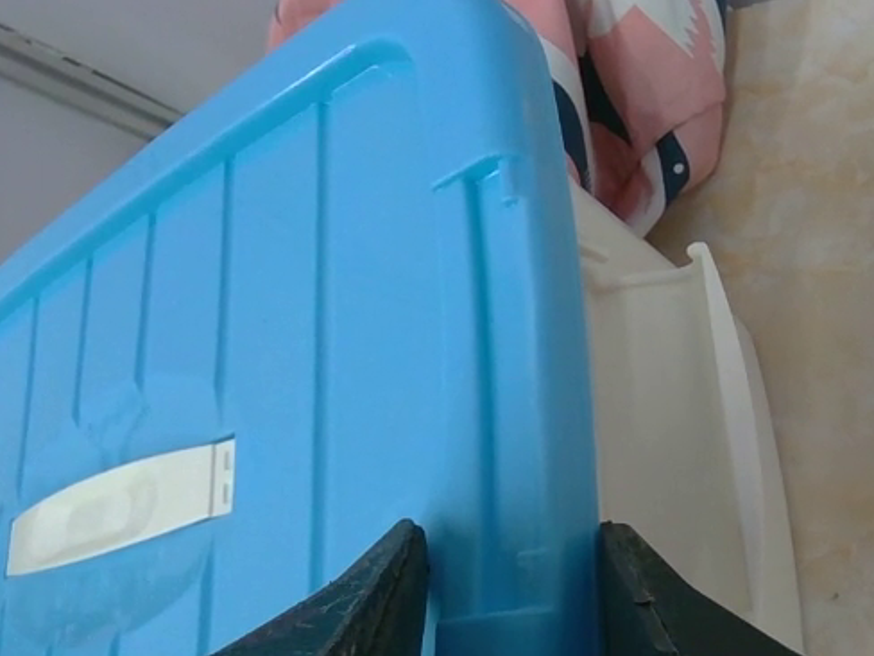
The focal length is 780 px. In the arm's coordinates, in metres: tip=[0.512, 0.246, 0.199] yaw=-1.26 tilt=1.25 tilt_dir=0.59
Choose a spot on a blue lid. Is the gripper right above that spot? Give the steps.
Blue lid: pixel (298, 296)
Spot straight below the gripper: (517, 534)
Gap right in the picture ≈ -0.058 m
Gap up in the picture ≈ 0.061 m
Picture right, in the arm's axes = (cos(yaw), sin(yaw)) = (cos(-1.26), sin(-1.26)) = (0.306, -0.952)
Picture up, in the arm's axes = (-sin(yaw), cos(yaw)) = (0.952, 0.306)
Move = gap right * picture right + gap up * picture up = -0.058 * (0.306, -0.952) + 0.061 * (0.952, 0.306) = (0.040, 0.074) m
Goal = tip + move = (0.512, 0.246) + (0.040, 0.074) = (0.552, 0.320) m
Length of the move = sqrt(0.040^2 + 0.074^2) = 0.084 m
Lined up (within 0.02 m)? 0.084 >= 0.02, so no
